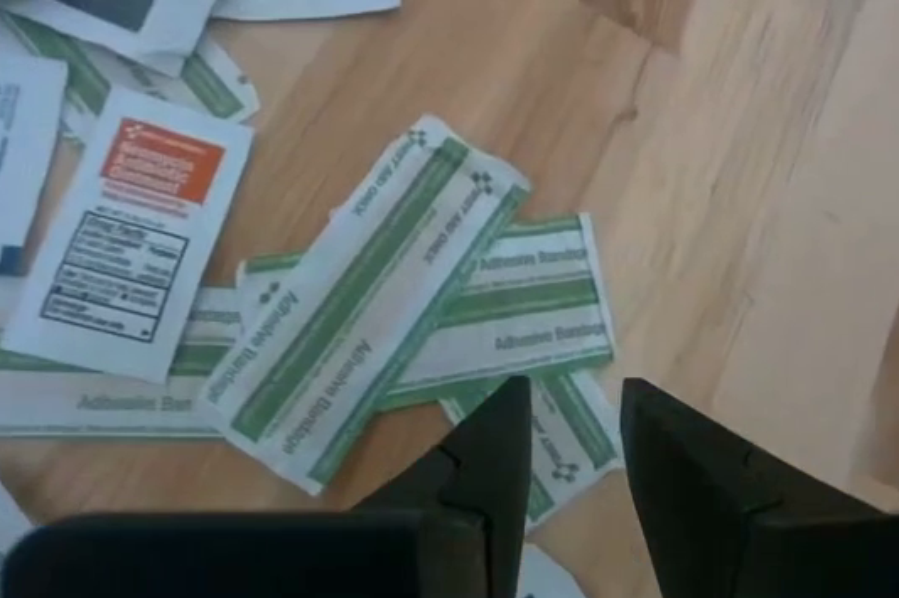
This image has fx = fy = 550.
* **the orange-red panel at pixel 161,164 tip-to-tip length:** 23 millimeters
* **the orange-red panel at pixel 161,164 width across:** 15 millimeters
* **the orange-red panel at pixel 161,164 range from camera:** 124 millimeters
